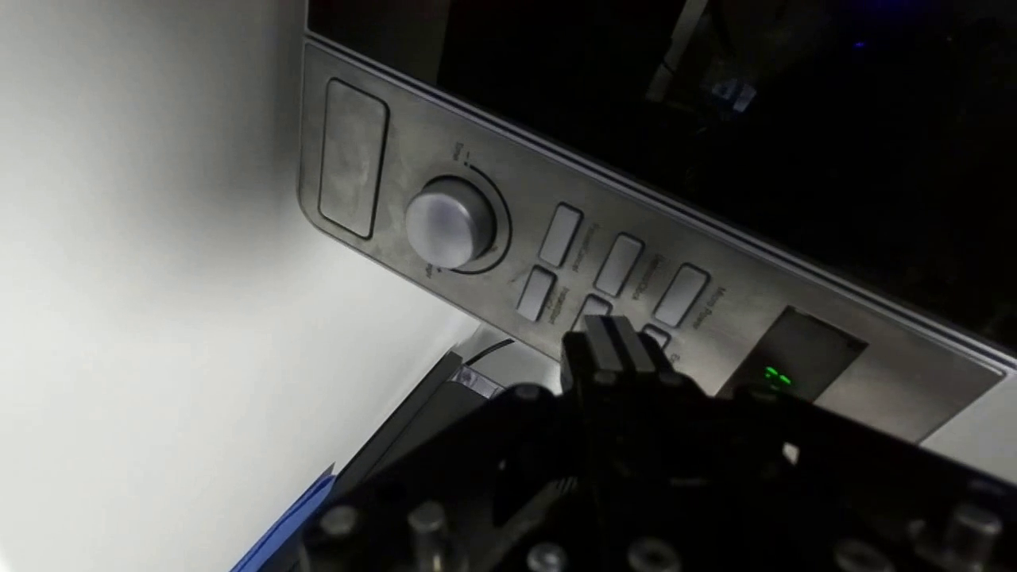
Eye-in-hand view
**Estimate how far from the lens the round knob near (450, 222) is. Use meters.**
0.192 meters

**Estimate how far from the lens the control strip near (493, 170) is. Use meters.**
0.187 meters

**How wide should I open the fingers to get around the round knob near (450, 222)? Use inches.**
1.2 inches

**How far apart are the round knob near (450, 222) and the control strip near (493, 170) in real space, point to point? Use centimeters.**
2.2 centimeters

